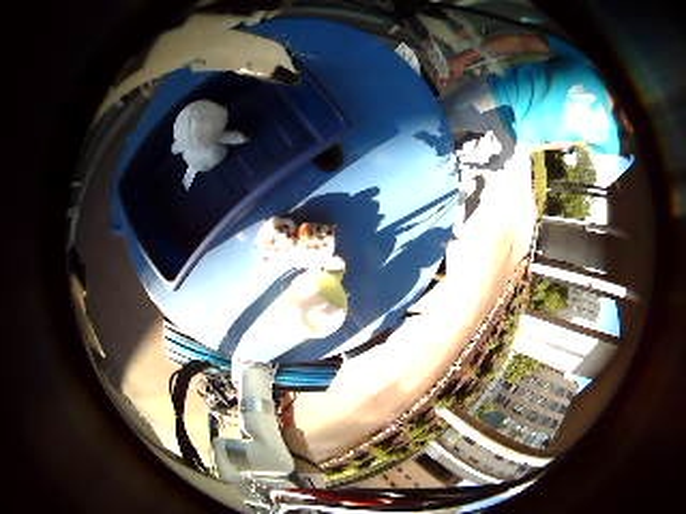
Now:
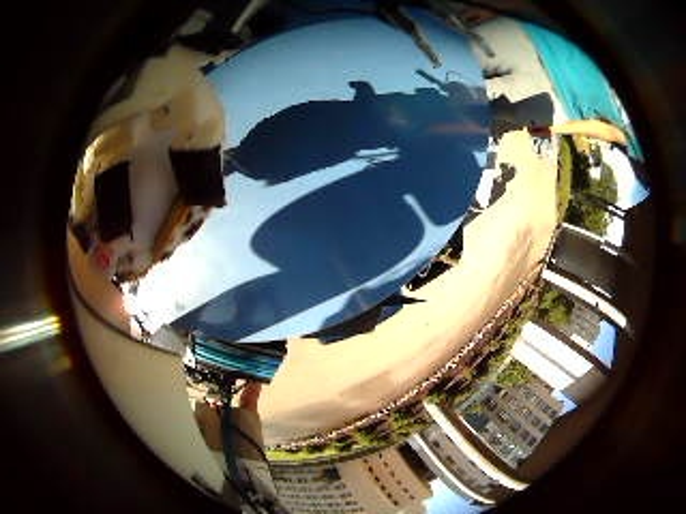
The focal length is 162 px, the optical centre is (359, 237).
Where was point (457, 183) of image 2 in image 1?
[436, 242]
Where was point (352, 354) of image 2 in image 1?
[364, 370]
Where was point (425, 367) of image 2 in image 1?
[430, 374]
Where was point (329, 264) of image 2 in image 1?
[376, 302]
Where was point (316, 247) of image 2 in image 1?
[371, 295]
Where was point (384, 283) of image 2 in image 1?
[402, 306]
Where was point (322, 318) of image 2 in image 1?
[371, 331]
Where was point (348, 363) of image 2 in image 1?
[360, 378]
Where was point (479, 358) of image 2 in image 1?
[481, 357]
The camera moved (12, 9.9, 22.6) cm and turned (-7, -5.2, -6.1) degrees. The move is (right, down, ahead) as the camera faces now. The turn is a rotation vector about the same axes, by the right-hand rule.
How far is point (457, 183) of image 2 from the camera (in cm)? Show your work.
In image 1: (436, 242)
Lens distortion: too large to triangulate
Estimated depth: about 29.5 cm
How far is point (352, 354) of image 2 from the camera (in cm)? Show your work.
In image 1: (364, 370)
Lens distortion: too large to triangulate
Estimated depth: about 151.1 cm
